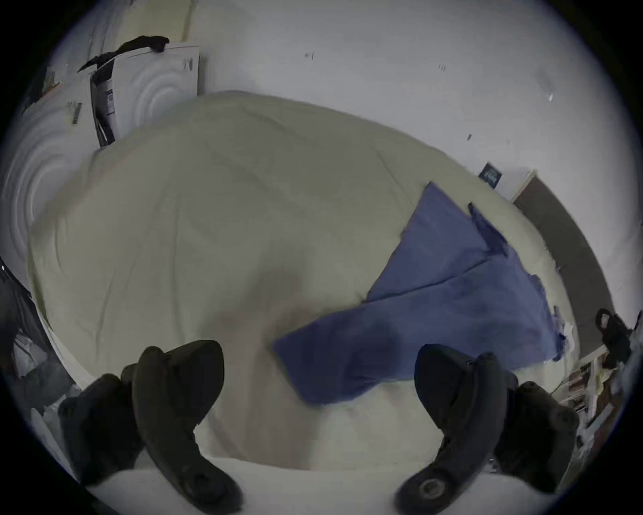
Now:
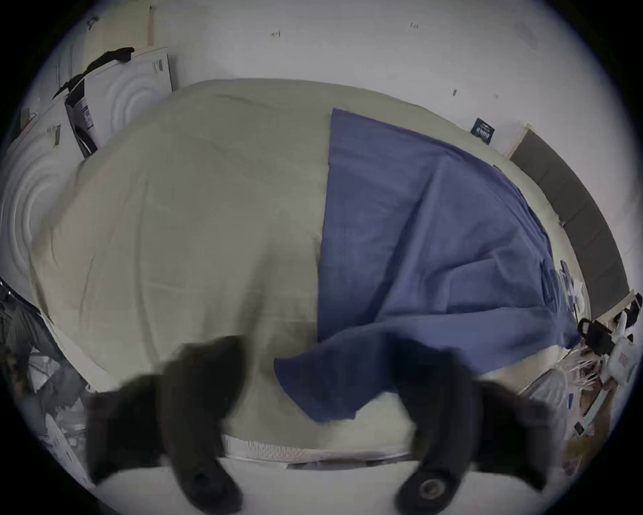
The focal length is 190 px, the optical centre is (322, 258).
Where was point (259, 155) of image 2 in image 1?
[302, 203]
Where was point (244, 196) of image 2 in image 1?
[293, 253]
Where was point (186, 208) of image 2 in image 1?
[229, 256]
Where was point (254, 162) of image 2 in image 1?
[298, 212]
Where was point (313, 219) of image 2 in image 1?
[358, 286]
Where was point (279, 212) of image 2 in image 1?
[329, 276]
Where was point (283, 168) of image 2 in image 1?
[328, 224]
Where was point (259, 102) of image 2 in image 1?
[291, 131]
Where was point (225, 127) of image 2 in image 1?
[262, 158]
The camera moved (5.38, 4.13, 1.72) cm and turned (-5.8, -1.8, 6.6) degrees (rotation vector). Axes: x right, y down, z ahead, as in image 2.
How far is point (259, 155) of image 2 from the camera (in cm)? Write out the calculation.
Same point in image 1: (302, 203)
Lens distortion: too large to triangulate
Depth: about 21.4 cm
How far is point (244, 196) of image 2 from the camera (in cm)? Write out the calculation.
Same point in image 1: (293, 253)
Lens distortion: too large to triangulate
Depth: about 17.6 cm
